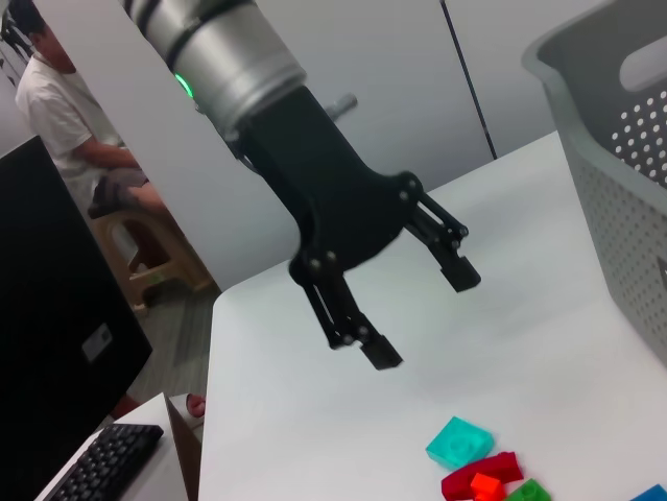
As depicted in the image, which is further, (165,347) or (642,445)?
(165,347)

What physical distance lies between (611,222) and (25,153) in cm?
66.0

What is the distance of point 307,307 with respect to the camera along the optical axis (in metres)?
0.640

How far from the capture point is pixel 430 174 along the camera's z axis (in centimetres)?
76.3

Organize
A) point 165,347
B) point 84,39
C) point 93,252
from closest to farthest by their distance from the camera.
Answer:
point 84,39, point 93,252, point 165,347

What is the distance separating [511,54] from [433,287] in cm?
30.0

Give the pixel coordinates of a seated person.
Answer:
(63,125)

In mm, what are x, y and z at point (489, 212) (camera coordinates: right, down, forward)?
(156, -38, 634)

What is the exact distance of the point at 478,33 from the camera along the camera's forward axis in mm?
686

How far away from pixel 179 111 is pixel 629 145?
0.461 m

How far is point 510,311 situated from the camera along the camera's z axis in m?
0.497

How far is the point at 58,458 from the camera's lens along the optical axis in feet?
2.632

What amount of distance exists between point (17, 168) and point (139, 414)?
1.418ft

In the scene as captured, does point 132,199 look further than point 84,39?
Yes

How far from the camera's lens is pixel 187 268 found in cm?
258.5

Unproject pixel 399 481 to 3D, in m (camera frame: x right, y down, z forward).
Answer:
(0.043, 0.150, 0.411)

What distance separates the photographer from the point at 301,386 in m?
0.537

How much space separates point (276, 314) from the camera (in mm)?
654
